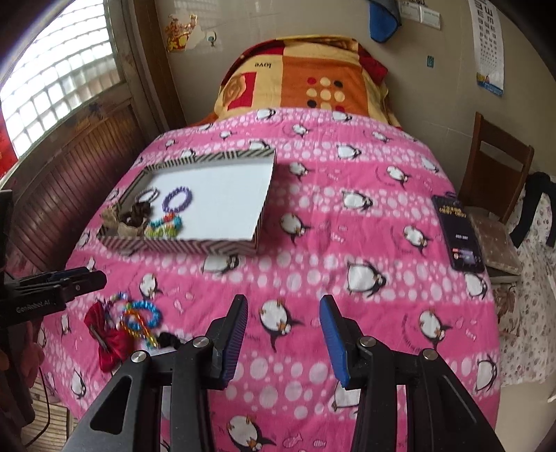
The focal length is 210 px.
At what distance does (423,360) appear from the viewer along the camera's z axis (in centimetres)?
6.1

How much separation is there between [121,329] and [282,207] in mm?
305

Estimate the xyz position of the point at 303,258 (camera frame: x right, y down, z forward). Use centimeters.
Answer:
(3.0, 1.5, 27.7)

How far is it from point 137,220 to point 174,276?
15.9 centimetres

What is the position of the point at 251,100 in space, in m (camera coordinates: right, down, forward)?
(-0.083, -0.423, 0.512)

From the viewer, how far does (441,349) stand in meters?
0.180

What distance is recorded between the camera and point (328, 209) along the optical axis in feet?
1.066

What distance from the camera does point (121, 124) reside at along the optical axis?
1.684ft

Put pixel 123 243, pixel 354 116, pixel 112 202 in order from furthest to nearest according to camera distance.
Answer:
pixel 354 116 > pixel 112 202 > pixel 123 243

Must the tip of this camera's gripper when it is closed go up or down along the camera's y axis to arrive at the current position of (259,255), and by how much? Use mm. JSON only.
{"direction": "up", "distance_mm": 24}

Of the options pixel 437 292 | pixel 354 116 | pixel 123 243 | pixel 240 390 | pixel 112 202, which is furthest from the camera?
pixel 354 116

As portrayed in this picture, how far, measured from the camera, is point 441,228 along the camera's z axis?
0.284m

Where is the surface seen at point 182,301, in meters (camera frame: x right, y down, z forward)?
(-0.127, 0.072, 0.252)

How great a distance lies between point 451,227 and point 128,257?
559mm

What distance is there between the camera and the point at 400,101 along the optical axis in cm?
57.5

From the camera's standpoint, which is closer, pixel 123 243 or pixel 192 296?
pixel 192 296

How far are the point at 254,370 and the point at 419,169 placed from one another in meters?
0.455

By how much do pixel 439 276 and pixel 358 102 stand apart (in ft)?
1.653

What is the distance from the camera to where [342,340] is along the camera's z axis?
78 mm

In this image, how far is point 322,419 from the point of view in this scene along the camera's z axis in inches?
6.26

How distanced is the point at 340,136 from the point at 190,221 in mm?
366

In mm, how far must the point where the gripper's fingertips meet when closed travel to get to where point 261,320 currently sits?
116

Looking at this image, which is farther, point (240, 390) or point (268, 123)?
point (268, 123)

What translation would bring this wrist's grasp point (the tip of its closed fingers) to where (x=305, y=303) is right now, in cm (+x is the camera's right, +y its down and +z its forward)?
(2.8, 2.9, 11.1)

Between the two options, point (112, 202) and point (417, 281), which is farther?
point (112, 202)

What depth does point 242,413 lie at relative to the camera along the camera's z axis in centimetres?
16.8

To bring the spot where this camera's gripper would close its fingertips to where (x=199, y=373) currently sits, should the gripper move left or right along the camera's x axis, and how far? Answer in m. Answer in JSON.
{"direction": "left", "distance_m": 0.029}
